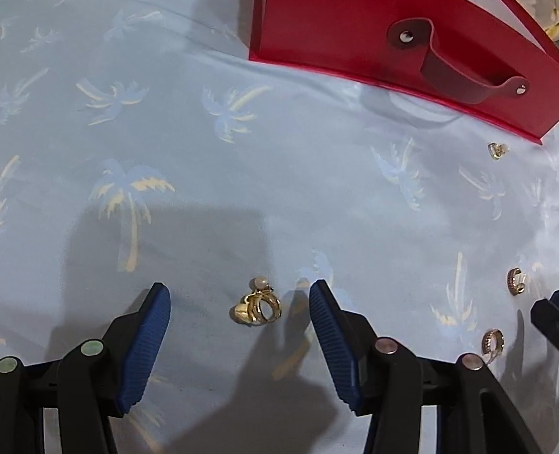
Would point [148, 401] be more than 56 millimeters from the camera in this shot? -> Yes.
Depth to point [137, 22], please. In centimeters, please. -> Its depth is about 19.1 centimeters.
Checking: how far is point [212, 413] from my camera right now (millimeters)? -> I'd say 107 millimeters.
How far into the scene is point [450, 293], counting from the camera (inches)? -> 5.9 inches from the camera.
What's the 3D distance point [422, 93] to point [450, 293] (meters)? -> Just about 0.153 meters.
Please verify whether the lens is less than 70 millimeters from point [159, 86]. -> No.
